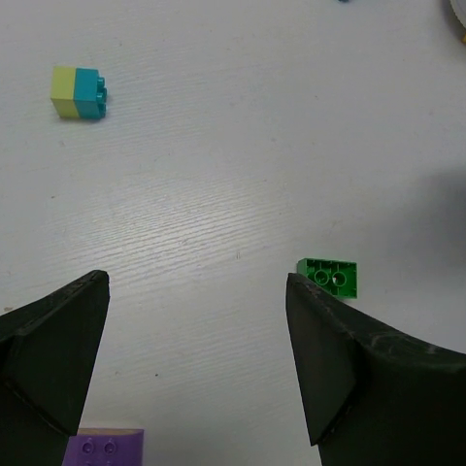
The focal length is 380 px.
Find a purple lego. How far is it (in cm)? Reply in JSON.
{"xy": [96, 447], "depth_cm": 28.3}
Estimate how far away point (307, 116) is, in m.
0.387
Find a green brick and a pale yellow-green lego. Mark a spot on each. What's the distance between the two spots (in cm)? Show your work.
Green brick: pixel (334, 276), depth ≈ 33.6 cm
Pale yellow-green lego: pixel (64, 75), depth ≈ 33.1 cm
Offset in the image plane ≈ 29.6 cm
Depth offset = 33.6 − 33.1 = 0.5 cm
Straight-line distance = √(offset in the image plane² + depth offset²) = √(29.6² + 0.5²) = 29.6 cm
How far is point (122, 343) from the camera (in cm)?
31.8
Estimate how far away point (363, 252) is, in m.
0.361
